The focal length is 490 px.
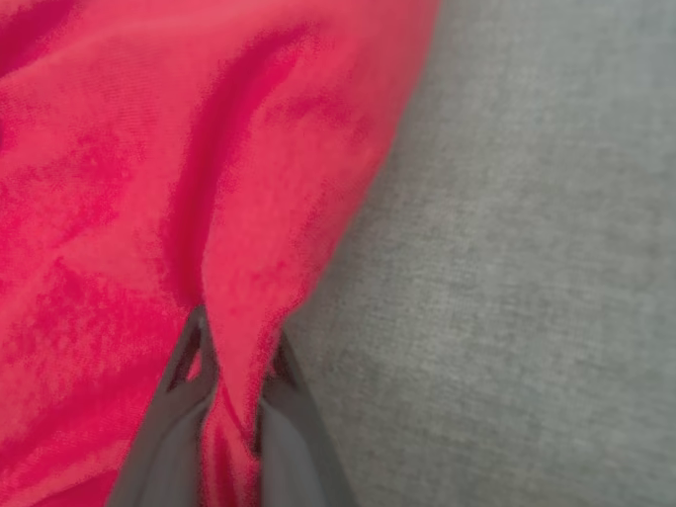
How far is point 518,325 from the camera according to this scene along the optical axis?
3.92 inches

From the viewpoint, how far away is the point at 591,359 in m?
0.096

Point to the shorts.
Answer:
[68, 203]

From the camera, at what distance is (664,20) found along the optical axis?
0.102m

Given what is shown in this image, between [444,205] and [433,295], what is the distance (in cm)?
1.9

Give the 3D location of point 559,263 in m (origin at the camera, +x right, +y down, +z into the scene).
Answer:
(0.039, 0.002, 0.099)

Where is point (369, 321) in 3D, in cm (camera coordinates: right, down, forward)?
(0.6, 1.4, 10.6)

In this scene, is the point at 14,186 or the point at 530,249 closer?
the point at 530,249

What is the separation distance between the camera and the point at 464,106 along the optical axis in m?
0.108

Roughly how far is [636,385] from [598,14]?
7.0cm

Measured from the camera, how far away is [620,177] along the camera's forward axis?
0.099m

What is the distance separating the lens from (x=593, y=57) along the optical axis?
0.104 m

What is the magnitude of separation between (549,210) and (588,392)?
1.29 inches

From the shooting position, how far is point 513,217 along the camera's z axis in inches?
4.04

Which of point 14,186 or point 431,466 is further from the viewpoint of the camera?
point 14,186

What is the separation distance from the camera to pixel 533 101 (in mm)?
105
